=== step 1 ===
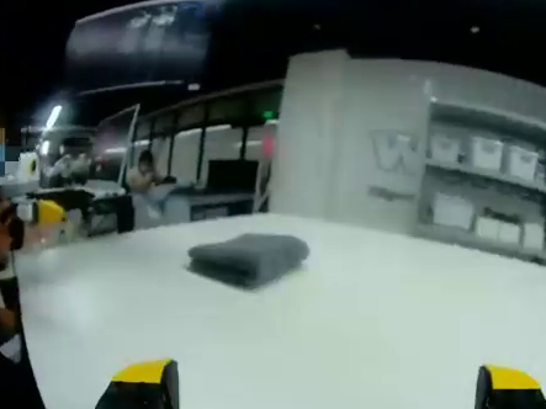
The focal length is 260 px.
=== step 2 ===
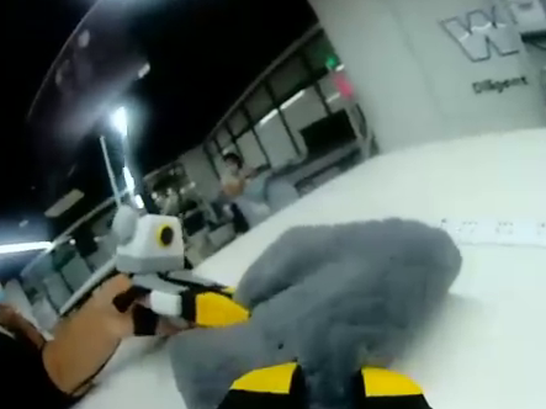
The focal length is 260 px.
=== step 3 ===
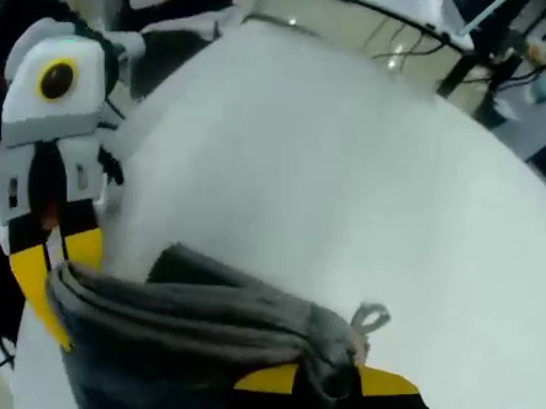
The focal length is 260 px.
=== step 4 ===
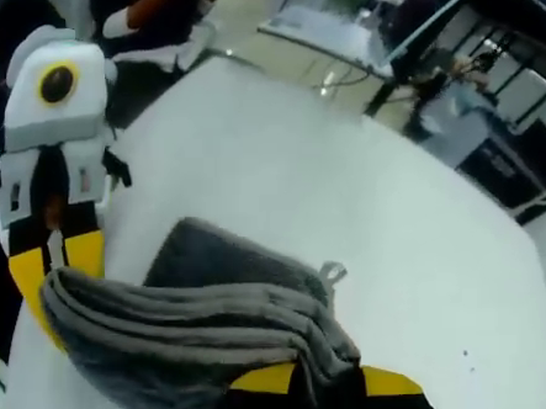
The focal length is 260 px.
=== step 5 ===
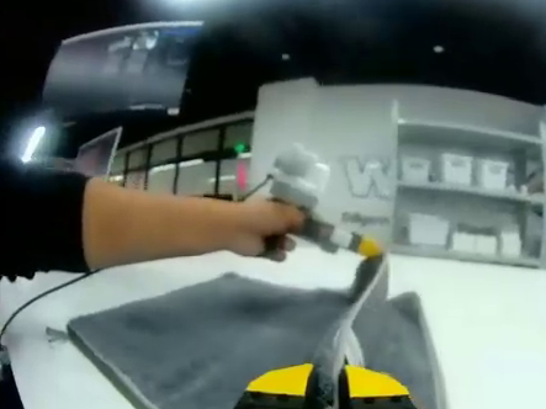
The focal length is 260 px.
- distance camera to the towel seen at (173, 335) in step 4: 0.10 metres.
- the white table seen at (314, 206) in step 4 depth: 0.35 metres.
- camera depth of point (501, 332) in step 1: 0.24 metres.
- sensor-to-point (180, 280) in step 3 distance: 0.18 metres.
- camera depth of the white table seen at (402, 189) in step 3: 0.26 metres.
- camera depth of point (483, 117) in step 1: 1.69 metres.
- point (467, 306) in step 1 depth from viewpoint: 0.33 metres.
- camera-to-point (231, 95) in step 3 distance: 0.30 metres.
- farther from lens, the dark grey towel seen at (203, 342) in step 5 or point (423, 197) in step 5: Point (423, 197) in step 5.
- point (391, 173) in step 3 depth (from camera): 0.27 metres.
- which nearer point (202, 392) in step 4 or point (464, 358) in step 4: Point (202, 392) in step 4.
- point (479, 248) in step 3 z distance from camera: 0.24 metres.
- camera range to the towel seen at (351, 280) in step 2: 0.12 metres.
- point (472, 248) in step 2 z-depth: 0.18 metres.
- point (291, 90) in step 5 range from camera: 3.42 metres.
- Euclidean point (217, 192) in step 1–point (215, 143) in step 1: 1.93 metres.
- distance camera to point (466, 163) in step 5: 1.81 metres.
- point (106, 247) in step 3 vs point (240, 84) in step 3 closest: Point (106, 247) in step 3.
